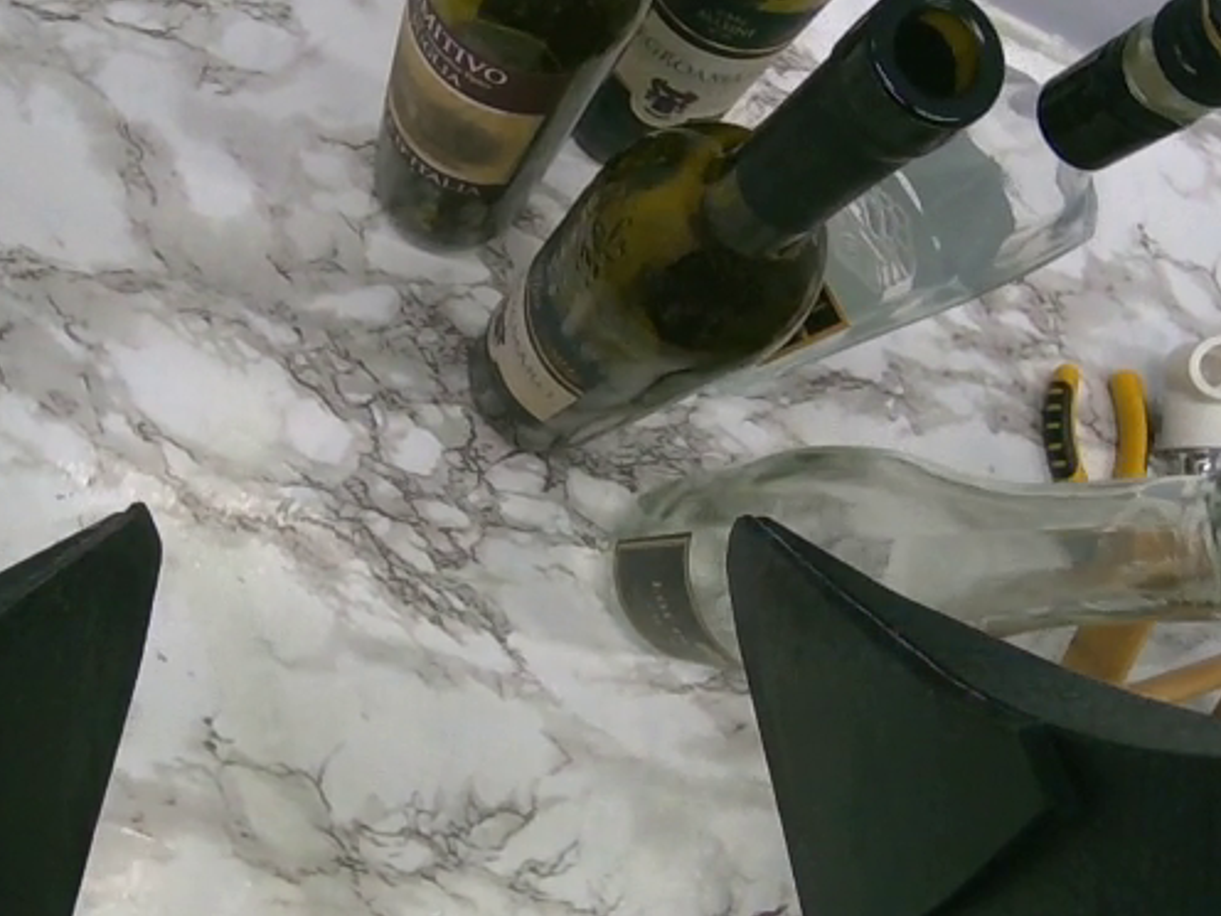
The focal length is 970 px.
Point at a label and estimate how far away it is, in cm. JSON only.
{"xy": [464, 114], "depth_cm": 33.0}
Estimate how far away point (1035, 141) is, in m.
0.27
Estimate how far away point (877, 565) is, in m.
0.27
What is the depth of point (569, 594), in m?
0.45
